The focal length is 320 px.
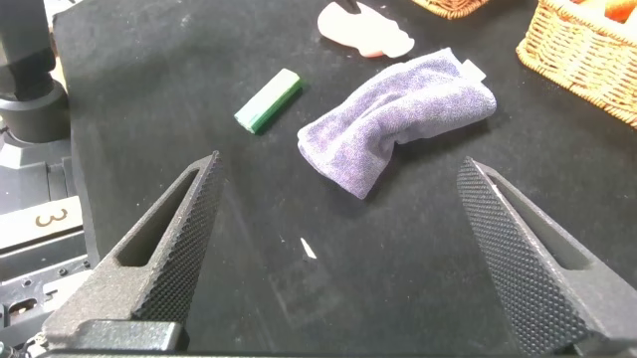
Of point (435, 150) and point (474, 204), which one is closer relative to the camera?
point (474, 204)

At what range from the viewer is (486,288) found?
234 mm

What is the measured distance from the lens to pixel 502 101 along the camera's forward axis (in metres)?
0.302

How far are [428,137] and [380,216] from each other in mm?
90

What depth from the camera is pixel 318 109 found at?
0.353 meters

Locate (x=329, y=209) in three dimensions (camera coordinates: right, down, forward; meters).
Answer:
(0.012, 0.025, 0.295)

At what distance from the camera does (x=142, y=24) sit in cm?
52.8

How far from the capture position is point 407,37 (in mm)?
371

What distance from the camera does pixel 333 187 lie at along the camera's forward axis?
0.997 feet

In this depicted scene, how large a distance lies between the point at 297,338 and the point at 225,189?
161mm

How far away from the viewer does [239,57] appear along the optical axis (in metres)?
0.426

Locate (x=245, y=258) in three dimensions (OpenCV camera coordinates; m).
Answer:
(-0.064, 0.069, 0.293)

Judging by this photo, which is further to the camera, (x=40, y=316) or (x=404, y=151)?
(x=40, y=316)

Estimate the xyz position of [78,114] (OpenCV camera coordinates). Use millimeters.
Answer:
(-339, -96, 455)

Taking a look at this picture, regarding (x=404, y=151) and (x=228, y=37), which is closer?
(x=404, y=151)

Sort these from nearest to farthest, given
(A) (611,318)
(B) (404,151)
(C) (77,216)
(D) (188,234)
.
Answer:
(A) (611,318), (D) (188,234), (B) (404,151), (C) (77,216)

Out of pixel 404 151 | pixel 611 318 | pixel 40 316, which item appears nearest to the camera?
pixel 611 318

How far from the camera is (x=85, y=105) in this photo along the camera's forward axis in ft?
1.510

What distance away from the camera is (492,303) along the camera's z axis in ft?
0.749

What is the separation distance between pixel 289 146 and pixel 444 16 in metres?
0.237

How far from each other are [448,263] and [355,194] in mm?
90

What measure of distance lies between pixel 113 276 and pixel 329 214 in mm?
226

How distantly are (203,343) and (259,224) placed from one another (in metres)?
0.110
